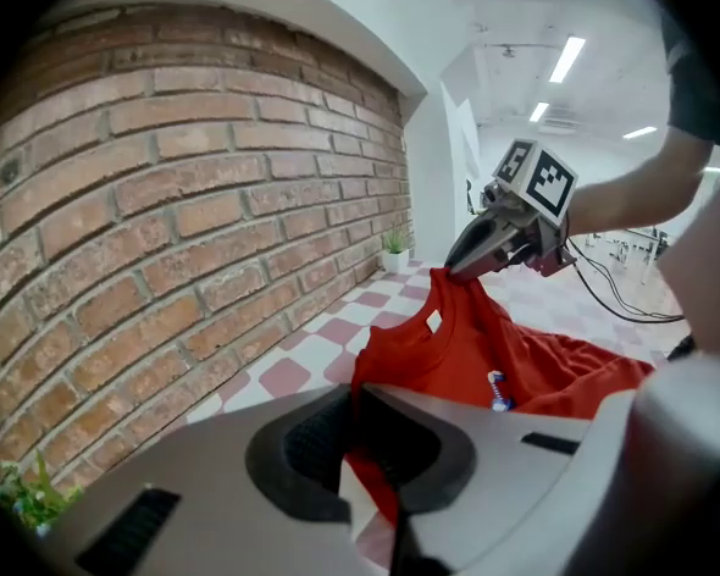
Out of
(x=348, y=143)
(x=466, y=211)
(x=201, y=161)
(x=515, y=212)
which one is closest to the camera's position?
(x=515, y=212)

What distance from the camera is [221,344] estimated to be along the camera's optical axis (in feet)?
0.83

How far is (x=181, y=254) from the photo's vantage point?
19.2 centimetres

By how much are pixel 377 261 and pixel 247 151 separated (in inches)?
18.56

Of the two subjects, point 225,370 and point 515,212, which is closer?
point 515,212

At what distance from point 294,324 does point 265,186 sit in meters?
0.28

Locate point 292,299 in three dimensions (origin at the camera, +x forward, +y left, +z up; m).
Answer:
(0.363, 0.138, -0.023)

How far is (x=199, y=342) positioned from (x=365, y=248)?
0.47 meters

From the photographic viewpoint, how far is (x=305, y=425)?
63mm

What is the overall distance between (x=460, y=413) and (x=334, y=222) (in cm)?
43.3

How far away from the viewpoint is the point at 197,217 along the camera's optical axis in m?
0.20

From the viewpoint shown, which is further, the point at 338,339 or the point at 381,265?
the point at 381,265

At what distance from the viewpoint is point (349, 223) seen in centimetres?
47.6

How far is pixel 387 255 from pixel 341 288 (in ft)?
0.61

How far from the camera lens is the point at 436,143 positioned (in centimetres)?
61.5

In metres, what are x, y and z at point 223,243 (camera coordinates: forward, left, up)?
(0.241, 0.208, 0.071)

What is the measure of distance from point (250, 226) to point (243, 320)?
16.1 centimetres

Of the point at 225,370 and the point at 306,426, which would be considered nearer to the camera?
the point at 306,426

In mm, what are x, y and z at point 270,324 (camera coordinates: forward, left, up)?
(327, 171, -68)

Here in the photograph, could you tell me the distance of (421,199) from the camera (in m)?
0.76

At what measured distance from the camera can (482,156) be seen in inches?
159.54

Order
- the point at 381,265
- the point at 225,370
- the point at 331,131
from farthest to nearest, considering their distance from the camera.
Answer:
the point at 381,265
the point at 331,131
the point at 225,370

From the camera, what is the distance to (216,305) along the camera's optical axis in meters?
0.24
